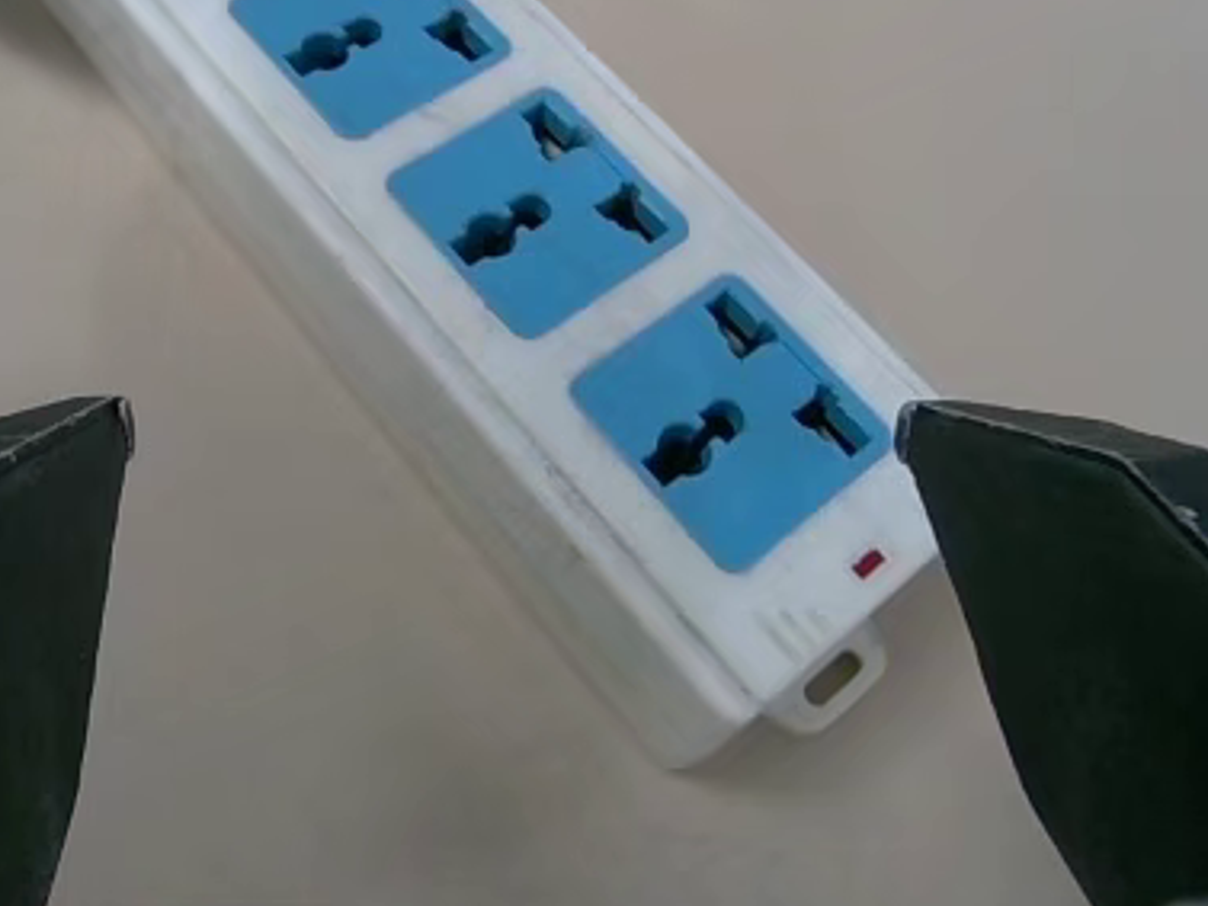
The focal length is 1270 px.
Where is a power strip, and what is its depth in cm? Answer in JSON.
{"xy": [642, 401], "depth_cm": 17.7}
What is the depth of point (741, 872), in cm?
17.4
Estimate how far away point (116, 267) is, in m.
0.21
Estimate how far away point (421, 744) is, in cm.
17.7
